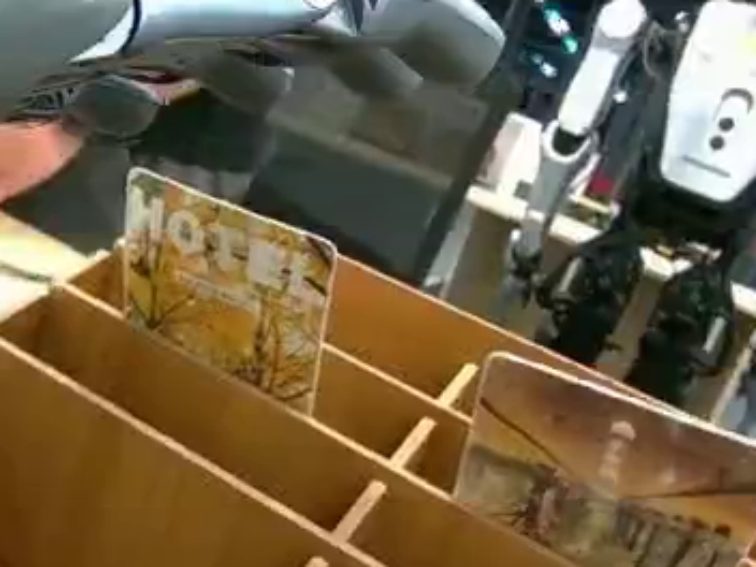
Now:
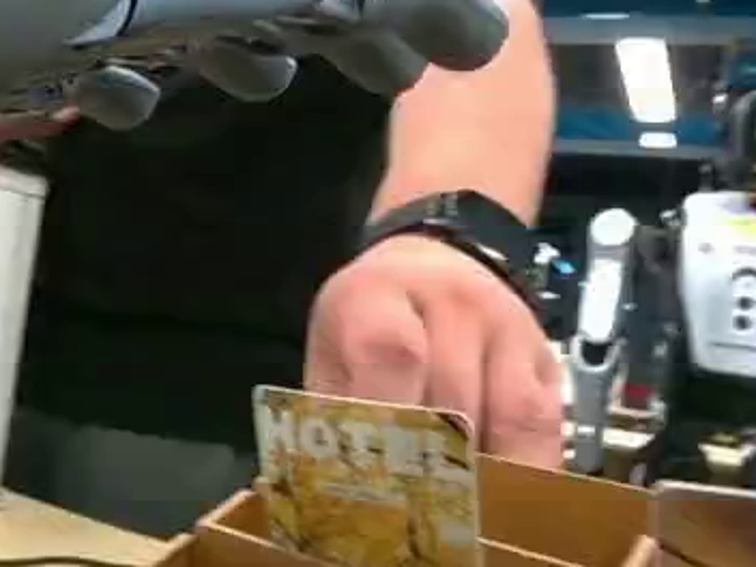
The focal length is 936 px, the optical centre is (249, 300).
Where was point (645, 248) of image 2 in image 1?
[648, 45]
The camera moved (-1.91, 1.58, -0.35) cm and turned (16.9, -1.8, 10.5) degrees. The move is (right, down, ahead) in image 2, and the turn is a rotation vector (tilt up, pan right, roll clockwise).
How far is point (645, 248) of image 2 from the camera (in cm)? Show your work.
Same point in image 1: (648, 45)
Lens distortion: small
Corrected for the turn = (648, 45) rotated by (-16.9, 1.8, -10.5) degrees = (637, 256)
Disparity in x = 637 − 645 = -8 px, too small to triangulate
Estimated depth ≈ 206.6 cm
